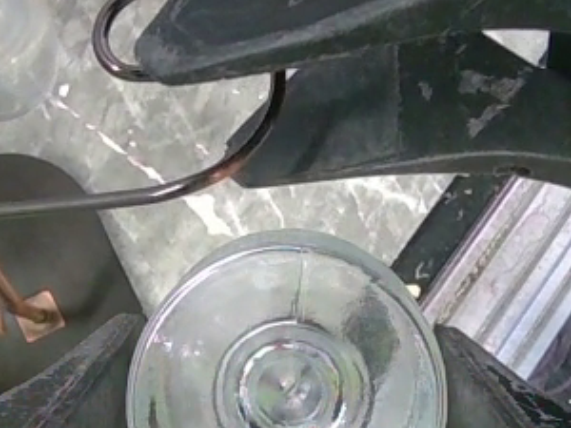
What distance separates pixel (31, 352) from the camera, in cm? Approximately 46.6 cm.
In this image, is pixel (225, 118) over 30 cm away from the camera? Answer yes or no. Yes.
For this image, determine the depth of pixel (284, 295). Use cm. Approximately 12.9 cm.
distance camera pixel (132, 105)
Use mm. Approximately 524 mm.
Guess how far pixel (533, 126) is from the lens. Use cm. Approximately 19.5 cm.
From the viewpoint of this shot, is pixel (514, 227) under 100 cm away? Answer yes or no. Yes.
